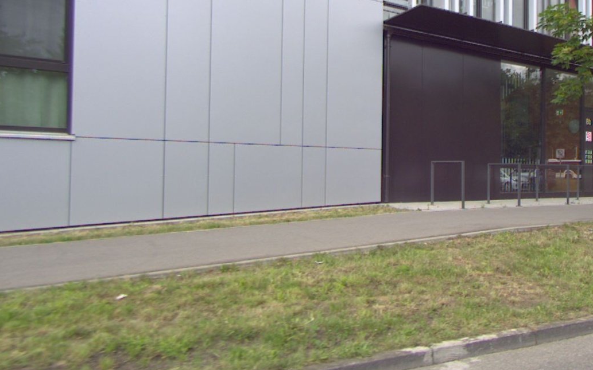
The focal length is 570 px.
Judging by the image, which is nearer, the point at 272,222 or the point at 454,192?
the point at 272,222

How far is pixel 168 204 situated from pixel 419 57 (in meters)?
5.86

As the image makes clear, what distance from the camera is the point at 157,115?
9.04 meters

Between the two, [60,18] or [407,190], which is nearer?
[60,18]

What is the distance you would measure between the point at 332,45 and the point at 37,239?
5.63m

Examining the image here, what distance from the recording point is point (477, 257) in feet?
20.2

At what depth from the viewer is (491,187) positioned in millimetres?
12759

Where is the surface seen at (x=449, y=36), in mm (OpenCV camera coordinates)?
(3290, -3091, 11751)

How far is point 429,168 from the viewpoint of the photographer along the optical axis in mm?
10910

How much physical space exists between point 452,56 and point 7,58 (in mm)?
8151

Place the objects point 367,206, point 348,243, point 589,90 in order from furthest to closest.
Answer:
point 589,90, point 367,206, point 348,243

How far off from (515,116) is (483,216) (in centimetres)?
1175

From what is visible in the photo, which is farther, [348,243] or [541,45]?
[541,45]

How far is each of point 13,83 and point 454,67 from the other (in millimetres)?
8150

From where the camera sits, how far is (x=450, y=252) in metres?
6.31

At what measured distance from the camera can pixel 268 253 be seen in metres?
6.23

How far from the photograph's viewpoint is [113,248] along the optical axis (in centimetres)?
686

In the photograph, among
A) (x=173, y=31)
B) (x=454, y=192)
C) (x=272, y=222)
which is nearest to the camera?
(x=272, y=222)

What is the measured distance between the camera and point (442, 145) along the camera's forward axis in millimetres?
11962

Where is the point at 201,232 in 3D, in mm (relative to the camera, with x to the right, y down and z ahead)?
(-1214, 595, 7906)

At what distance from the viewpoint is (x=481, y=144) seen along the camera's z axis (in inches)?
489

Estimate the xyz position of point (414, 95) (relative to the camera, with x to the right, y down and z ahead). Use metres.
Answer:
(2.47, -1.80, 11.56)

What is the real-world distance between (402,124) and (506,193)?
11.6 feet
